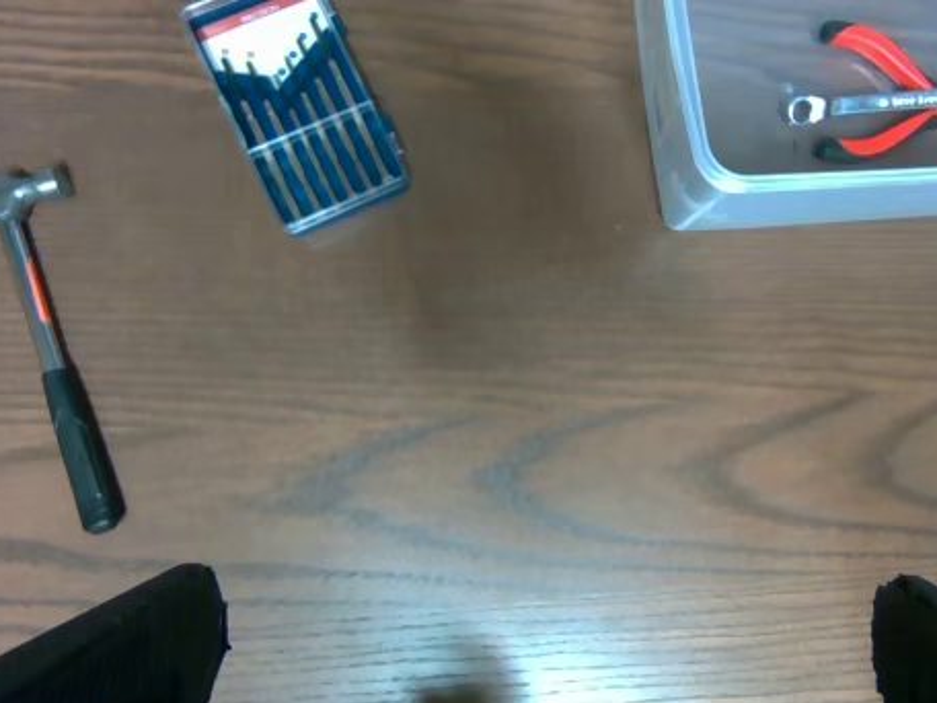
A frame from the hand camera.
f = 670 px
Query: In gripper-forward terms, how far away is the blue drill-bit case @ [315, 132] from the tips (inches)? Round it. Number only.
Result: 12
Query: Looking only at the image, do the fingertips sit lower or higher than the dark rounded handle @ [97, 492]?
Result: lower
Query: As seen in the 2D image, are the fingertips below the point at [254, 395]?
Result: yes
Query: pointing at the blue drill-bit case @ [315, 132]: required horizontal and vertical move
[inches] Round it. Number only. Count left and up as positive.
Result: [5, 1]
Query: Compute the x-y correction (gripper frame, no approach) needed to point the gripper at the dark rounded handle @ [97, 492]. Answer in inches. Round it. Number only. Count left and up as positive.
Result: [9, -5]
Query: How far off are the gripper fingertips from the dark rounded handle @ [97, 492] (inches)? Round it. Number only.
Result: 12
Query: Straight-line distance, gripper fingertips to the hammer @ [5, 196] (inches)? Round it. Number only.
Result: 15
